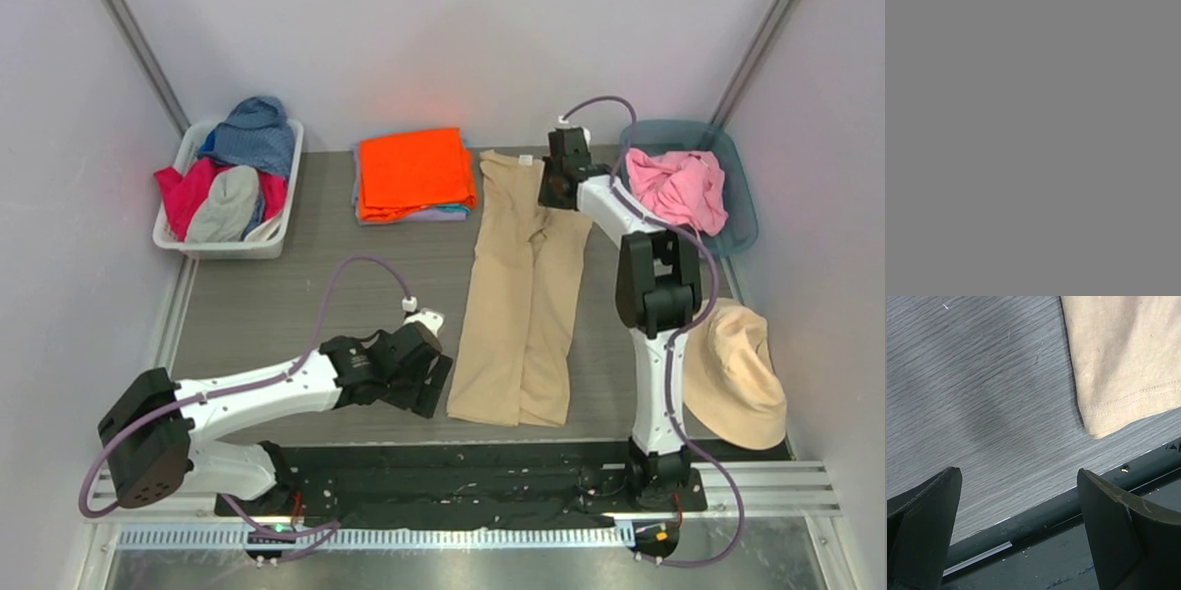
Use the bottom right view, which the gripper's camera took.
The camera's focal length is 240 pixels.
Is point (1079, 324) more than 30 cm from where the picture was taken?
Nope.

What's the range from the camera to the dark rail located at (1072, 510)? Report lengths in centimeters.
25.3 cm.

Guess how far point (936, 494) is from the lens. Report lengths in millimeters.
104 mm.

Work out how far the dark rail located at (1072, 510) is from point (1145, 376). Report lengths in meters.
0.146 m.

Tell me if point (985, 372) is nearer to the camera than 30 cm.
Yep.

